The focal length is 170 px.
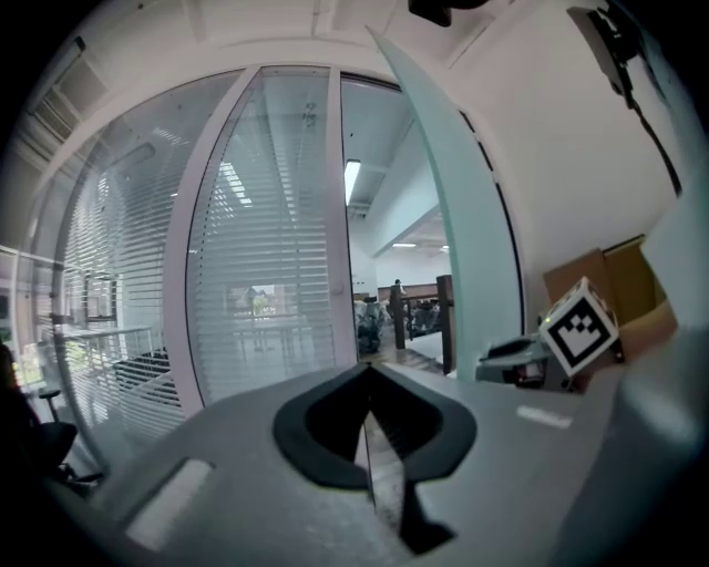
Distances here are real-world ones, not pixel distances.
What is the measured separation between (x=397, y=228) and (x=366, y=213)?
1.580 metres

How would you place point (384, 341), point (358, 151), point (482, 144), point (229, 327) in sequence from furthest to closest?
point (384, 341)
point (358, 151)
point (482, 144)
point (229, 327)

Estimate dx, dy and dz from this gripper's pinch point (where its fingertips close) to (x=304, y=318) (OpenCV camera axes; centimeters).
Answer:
(-13.8, 3.6, 27.1)

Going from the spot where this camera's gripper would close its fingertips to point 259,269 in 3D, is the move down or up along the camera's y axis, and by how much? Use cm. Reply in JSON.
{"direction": "up", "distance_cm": 8.0}

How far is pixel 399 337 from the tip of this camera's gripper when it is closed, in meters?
3.117

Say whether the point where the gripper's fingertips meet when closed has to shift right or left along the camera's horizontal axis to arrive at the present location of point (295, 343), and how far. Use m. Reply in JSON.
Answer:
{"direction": "left", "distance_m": 0.159}

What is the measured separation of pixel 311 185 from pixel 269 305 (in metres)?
0.335

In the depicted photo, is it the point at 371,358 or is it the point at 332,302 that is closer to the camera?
the point at 332,302

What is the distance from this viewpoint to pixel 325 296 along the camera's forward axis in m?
0.396

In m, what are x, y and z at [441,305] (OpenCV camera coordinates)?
(0.933, 0.274, 1.758)

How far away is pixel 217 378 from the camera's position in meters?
0.310

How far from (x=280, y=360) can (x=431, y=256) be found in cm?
431.0

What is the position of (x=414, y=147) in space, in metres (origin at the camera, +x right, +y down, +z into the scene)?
(0.849, -2.014, 2.057)

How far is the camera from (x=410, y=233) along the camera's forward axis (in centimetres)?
273.0

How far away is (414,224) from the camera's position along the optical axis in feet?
7.935

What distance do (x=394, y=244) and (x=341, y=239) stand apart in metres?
2.998

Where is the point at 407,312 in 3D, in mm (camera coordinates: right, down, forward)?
(1034, 685, 3446)

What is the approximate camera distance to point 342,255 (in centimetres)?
41.0

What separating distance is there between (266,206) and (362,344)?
2.891m

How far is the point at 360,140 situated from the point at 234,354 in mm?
3172

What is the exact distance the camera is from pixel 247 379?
33.1 centimetres

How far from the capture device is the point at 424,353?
2.474 metres

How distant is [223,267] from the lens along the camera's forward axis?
0.345m

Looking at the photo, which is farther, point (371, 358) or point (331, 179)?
point (371, 358)

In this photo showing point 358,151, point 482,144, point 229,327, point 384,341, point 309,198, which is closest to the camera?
point 229,327

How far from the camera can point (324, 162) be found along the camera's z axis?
42.7 centimetres

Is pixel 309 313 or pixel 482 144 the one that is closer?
pixel 309 313
